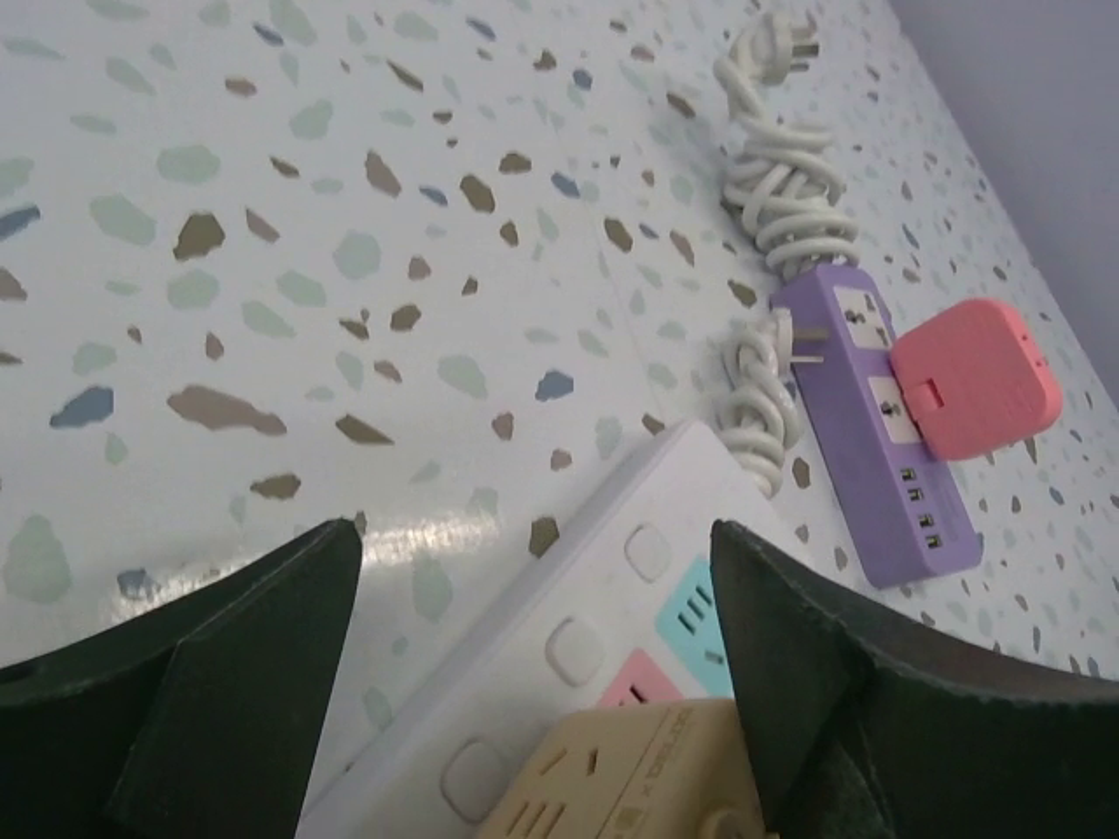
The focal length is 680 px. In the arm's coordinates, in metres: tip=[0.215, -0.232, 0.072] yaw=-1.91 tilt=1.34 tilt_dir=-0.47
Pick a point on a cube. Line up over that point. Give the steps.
Cube: at (612, 778)
Spot straight below the gripper: (427, 601)
Offset right in the image ≈ 0.017 m
Offset up in the image ≈ -0.047 m
Image right, in the arm's axes = (cos(yaw), sin(yaw)) = (cos(-1.91), sin(-1.91)) = (-0.333, -0.943)
Image up, in the arm's axes = (-sin(yaw), cos(yaw)) = (0.943, -0.333)
Move = offset right · image right + offset up · image up = 0.017 · (-0.333, -0.943) + (-0.047) · (0.943, -0.333) = (-0.050, 0.000) m
Goal = tip + move = (0.215, -0.232) + (-0.050, 0.000) = (0.165, -0.232) m
Length of the move = √((-0.050)² + 0.000²) = 0.050 m
Lined up to begin with (within 0.02 m)? 0.050 ≥ 0.02, so no
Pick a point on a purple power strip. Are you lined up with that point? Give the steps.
Purple power strip: at (869, 455)
Spot straight below the gripper: (427, 601)
Offset right in the image ≈ 0.193 m
Offset up in the image ≈ 0.081 m
Image right, in the arm's axes = (cos(yaw), sin(yaw)) = (cos(-1.91), sin(-1.91)) = (-0.333, -0.943)
Image up, in the arm's axes = (-sin(yaw), cos(yaw)) = (0.943, -0.333)
Move = offset right · image right + offset up · image up = 0.193 · (-0.333, -0.943) + 0.081 · (0.943, -0.333) = (0.012, -0.209) m
Goal = tip + move = (0.215, -0.232) + (0.012, -0.209) = (0.227, -0.441) m
Length of the move = √(0.012² + (-0.209)²) = 0.209 m
Lined up (within 0.02 m)? 0.209 ≥ 0.02, so no
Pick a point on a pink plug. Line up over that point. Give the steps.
Pink plug: at (971, 376)
Spot straight below the gripper: (427, 601)
Offset right in the image ≈ 0.216 m
Offset up in the image ≈ 0.107 m
Image right, in the arm's axes = (cos(yaw), sin(yaw)) = (cos(-1.91), sin(-1.91)) = (-0.333, -0.943)
Image up, in the arm's axes = (-sin(yaw), cos(yaw)) = (0.943, -0.333)
Move = offset right · image right + offset up · image up = 0.216 · (-0.333, -0.943) + 0.107 · (0.943, -0.333) = (0.029, -0.239) m
Goal = tip + move = (0.215, -0.232) + (0.029, -0.239) = (0.244, -0.471) m
Length of the move = √(0.029² + (-0.239)²) = 0.241 m
Lined up to begin with (within 0.02 m)? 0.241 ≥ 0.02, so no
